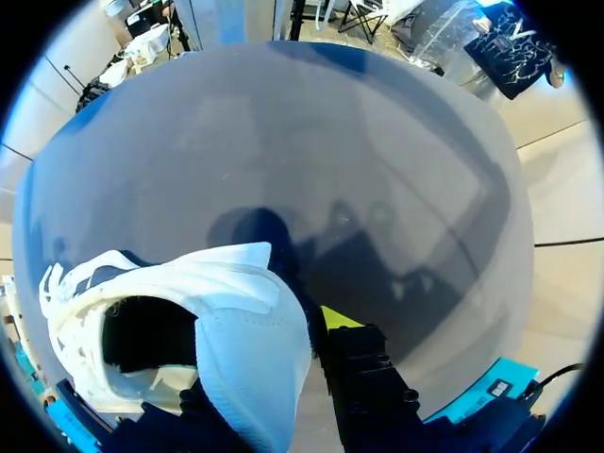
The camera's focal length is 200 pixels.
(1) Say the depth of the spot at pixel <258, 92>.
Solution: 7.1 inches
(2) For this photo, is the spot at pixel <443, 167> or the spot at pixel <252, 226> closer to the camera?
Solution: The spot at pixel <252, 226>
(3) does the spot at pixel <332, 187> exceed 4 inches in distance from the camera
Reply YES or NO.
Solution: YES
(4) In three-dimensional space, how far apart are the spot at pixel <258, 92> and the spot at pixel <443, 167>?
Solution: 9.8 inches
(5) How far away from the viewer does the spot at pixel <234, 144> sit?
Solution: 6.8 inches
